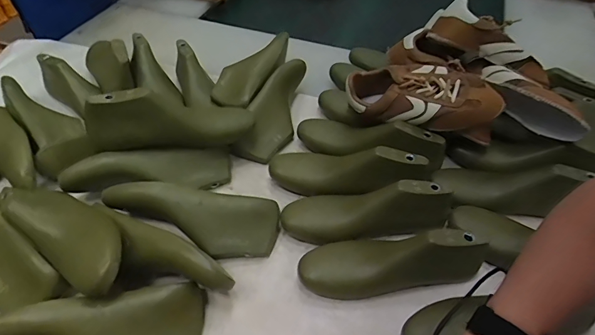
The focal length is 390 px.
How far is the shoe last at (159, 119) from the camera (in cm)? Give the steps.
Edge pixels: (84, 121), (253, 114)
Actual span ~ 27.6 cm
Span in the image = sqrt((253 - 84)**2 + (121 - 114)**2) = 169 px
Depth = focal length * actual span / span in the image = 390 * 27.6 / 169 = 63.7 cm
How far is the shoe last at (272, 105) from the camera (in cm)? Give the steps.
Edge pixels: (297, 59), (253, 161)
Actual span ~ 21.6 cm
Span in the image = sqrt((297 - 253)**2 + (161 - 59)**2) = 111 px
Depth = focal length * actual span / span in the image = 390 * 21.6 / 111 = 75.9 cm
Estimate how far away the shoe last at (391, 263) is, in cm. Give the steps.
Edge pixels: (298, 275), (487, 249)
Actual span ~ 26.8 cm
Span in the image = sqrt((487 - 298)**2 + (275 - 249)**2) = 191 px
Depth = focal length * actual span / span in the image = 390 * 26.8 / 191 = 54.7 cm
